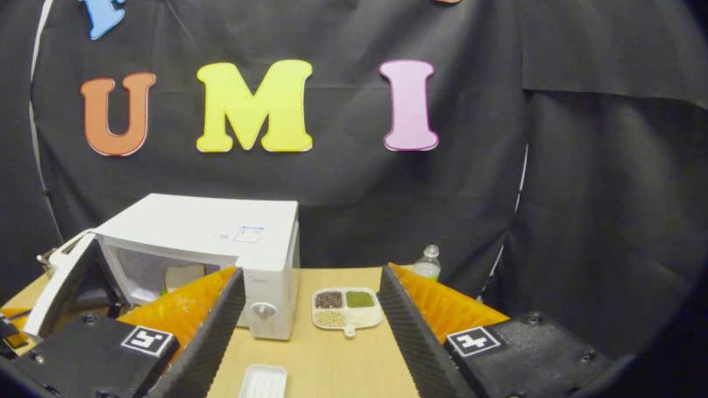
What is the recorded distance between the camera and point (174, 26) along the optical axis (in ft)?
1.938

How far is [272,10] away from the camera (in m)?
0.646

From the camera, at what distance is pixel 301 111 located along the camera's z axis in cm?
78.1

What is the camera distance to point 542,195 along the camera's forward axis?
0.818m

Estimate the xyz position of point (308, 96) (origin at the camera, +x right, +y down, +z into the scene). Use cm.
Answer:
(-12.7, -34.1, 77.3)

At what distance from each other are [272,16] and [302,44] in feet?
0.483

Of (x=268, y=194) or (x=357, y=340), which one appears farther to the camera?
(x=268, y=194)

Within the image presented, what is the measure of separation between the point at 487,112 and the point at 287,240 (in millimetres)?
776

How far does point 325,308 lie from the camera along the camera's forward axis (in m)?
0.632

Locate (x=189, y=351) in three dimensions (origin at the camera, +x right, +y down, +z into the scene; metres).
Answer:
(-0.050, 0.062, 0.069)

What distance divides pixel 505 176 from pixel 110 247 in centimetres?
118.2

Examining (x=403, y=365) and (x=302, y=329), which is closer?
(x=403, y=365)

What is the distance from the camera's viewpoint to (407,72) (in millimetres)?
769

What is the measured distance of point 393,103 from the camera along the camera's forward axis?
31.42 inches

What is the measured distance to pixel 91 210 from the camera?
0.754 metres

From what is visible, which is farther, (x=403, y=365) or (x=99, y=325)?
(x=403, y=365)

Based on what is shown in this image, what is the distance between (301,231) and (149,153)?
59.6 centimetres
